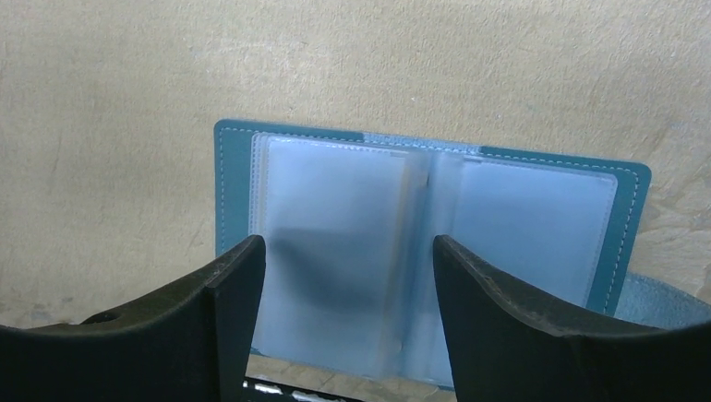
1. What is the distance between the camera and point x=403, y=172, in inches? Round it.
Around 6 in.
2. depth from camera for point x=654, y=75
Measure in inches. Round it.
Roughly 5 in.
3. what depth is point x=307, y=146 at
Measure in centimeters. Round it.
Its depth is about 16 cm.
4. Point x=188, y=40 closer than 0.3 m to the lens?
yes
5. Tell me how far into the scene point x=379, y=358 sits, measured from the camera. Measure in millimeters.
Estimated at 177 mm.
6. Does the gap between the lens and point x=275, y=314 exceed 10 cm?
yes
